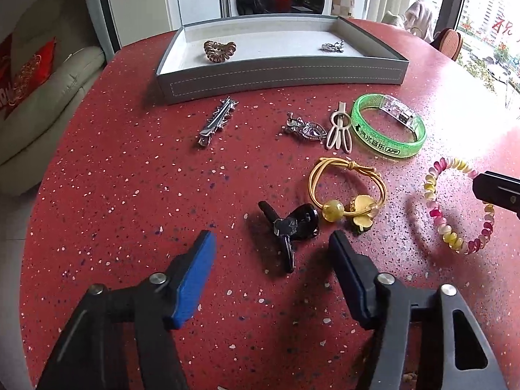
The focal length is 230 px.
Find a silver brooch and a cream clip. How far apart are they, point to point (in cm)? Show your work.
Silver brooch: pixel (306, 129), depth ≈ 17.6 cm
Cream clip: pixel (338, 132), depth ≈ 17.7 cm
Gap across the image ≈ 2.7 cm
Depth gap = 17.7 − 17.6 = 0.1 cm
Distance = √(gap across the image² + depth gap²) = √(2.7² + 0.1²) = 2.7 cm
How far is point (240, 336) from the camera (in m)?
0.094
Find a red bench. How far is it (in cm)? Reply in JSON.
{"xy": [123, 189], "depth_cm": 14.9}
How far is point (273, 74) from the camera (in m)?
0.208
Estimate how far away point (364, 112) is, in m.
0.201
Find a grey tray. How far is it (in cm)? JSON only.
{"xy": [280, 81], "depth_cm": 21.6}
